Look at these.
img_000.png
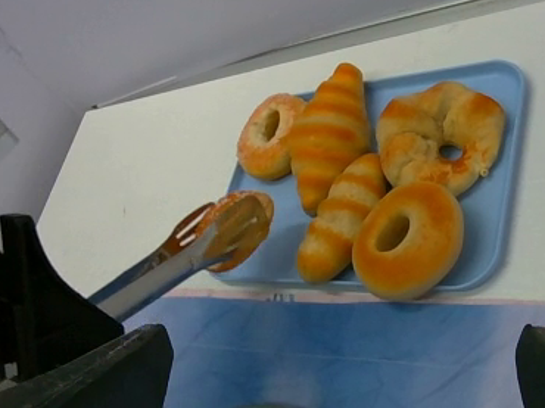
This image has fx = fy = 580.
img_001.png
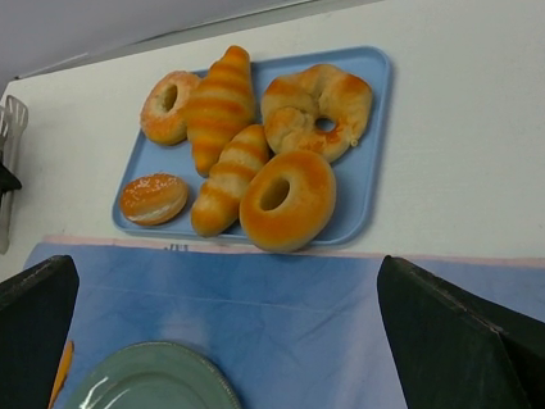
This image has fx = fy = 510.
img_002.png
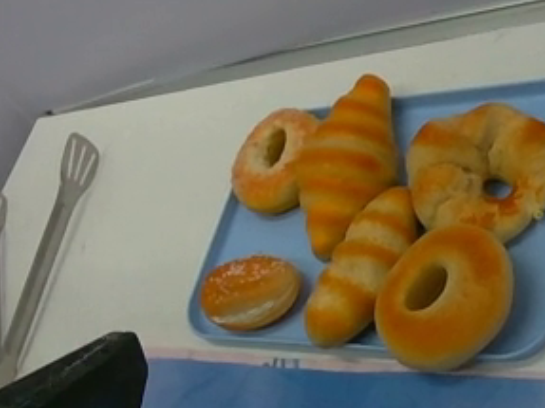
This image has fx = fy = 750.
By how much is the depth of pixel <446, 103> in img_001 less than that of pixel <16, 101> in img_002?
513 millimetres
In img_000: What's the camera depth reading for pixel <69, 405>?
98 millimetres
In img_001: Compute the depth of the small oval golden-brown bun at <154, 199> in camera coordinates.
527 millimetres
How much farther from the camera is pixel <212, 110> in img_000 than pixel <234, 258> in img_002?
117 millimetres
